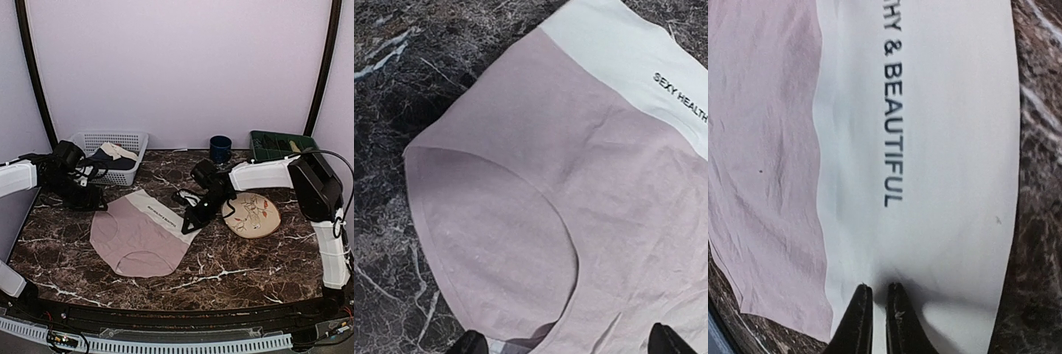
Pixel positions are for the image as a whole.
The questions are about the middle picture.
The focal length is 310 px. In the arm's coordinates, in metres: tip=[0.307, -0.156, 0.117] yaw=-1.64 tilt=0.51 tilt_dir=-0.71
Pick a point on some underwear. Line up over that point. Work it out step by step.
Underwear: pixel (596, 200)
Going straight down, the gripper lands at: (516, 265)
Offset right in the image ≈ 0.055 m
Offset up in the image ≈ 0.040 m
Image right, in the arm's axes = (cos(yaw), sin(yaw)) = (cos(-1.64), sin(-1.64)) = (-0.069, -0.998)
Image up, in the arm's axes = (-sin(yaw), cos(yaw)) = (0.998, -0.069)
Move = offset right × image right + offset up × image up = 0.055 × (-0.069, -0.998) + 0.040 × (0.998, -0.069) = (0.036, -0.058) m
Target = tip + move = (0.307, -0.156) + (0.036, -0.058) = (0.343, -0.214) m
Length of the move = √(0.036² + (-0.058)²) = 0.068 m
Lined up before moving (within 0.02 m)? 0.068 ≥ 0.02, so no
